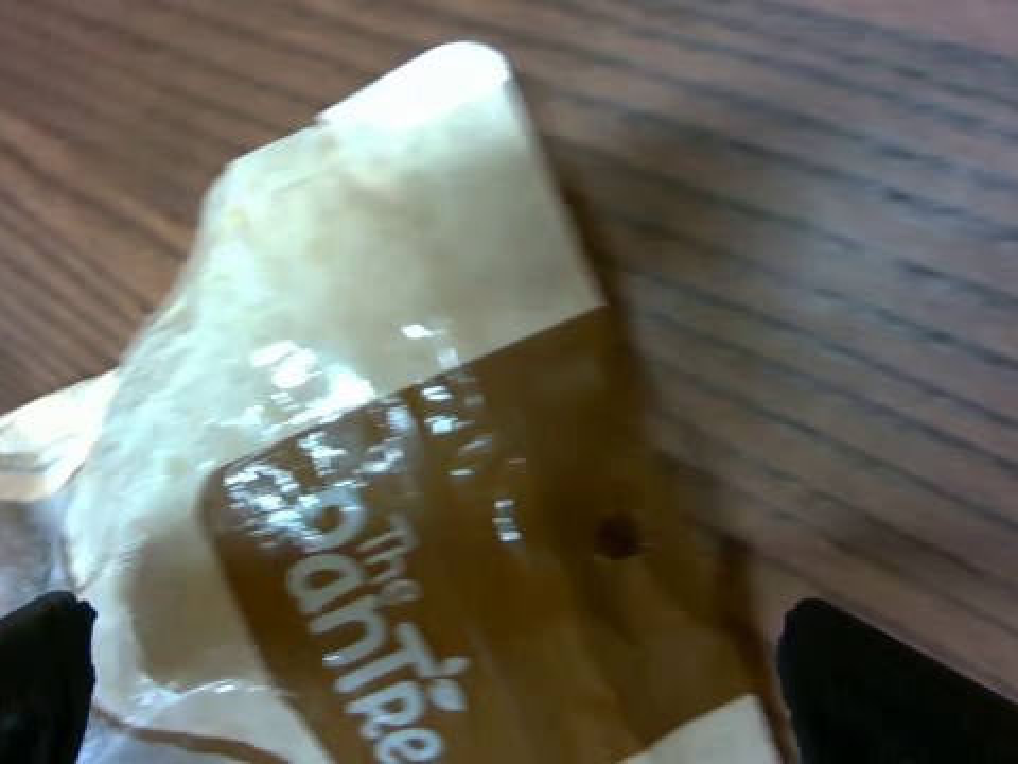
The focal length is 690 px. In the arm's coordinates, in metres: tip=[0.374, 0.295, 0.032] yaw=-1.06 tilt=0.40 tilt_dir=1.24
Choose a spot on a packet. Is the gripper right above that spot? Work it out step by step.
Packet: at (376, 554)
Spot straight below the gripper: (467, 600)
Offset right in the picture ~ -0.014 m
Offset up in the picture ~ 0.006 m
Picture right, in the arm's axes = (cos(yaw), sin(yaw)) = (cos(-1.06), sin(-1.06)) = (0.489, -0.872)
Picture up, in the arm's axes = (-sin(yaw), cos(yaw)) = (0.872, 0.489)
Move = offset right * picture right + offset up * picture up = -0.014 * (0.489, -0.872) + 0.006 * (0.872, 0.489) = (-0.002, 0.015) m
Target = tip + move = (0.374, 0.295) + (-0.002, 0.015) = (0.372, 0.310) m
Length of the move = sqrt((-0.002)**2 + 0.015**2) = 0.015 m
Lined up (within 0.02 m)? 0.015 < 0.02, so yes
